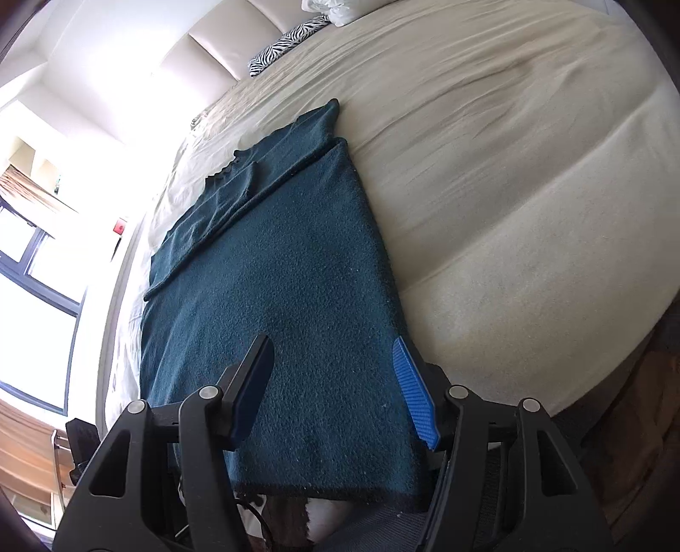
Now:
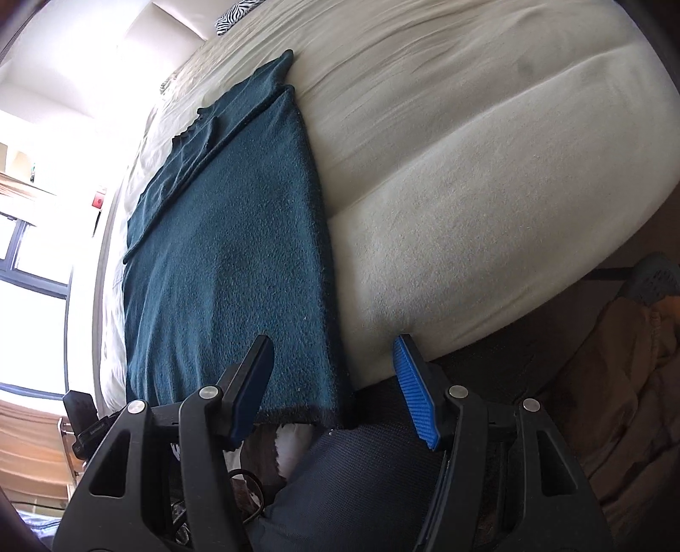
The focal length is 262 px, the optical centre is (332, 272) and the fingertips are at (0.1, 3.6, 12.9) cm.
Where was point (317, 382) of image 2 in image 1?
[390, 468]
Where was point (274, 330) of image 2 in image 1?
[337, 412]
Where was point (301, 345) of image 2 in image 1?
[374, 430]
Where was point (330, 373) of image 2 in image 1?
[411, 462]
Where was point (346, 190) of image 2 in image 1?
[417, 262]
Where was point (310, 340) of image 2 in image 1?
[388, 427]
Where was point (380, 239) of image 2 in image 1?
[466, 324]
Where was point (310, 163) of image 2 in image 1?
[375, 230]
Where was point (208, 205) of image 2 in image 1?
[248, 258]
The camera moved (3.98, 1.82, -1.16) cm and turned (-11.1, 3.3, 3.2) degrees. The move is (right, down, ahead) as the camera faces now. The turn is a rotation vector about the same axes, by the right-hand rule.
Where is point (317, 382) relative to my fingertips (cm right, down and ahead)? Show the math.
In image 1: (390, 468)
Lens distortion: too large to triangulate
Depth ≈ 15.5 cm
Right of the camera ≈ -0.9 cm
Down from the camera ≈ 7.0 cm
Offset = (right, down, depth) − fingertips = (-0.9, 7.0, 15.5) − (0.1, 3.6, 12.9) = (-1.0, 3.4, 2.6) cm
Is that point where the fingertips would close? no
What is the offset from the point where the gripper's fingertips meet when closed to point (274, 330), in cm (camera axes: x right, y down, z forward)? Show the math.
In image 1: (337, 412)
Lens distortion: large, but it has little effect on this depth
Without the rotation = (337, 412) rotated by (11.1, -3.3, -3.2) degrees = (328, 352)
Disparity in x = 328 − 274 = 54 px
Pixels from centre = 328 − 332 = -4 px
Depth = (focal length × move right − pixels from centre × move ahead) / disparity = (262 × 3.98 − (-4) × (-1.16)) / 54 = (1042.76 − 4.64) / 54 = 1038.12 / 54 = 19.2 cm
Right of the camera ≈ -4.4 cm
Down from the camera ≈ 4.5 cm
Offset = (right, down, depth) − fingertips = (-4.4, 4.5, 19.2) − (0.1, 3.6, 12.9) = (-4.5, 0.9, 6.3) cm
Is that point where the fingertips would close? no
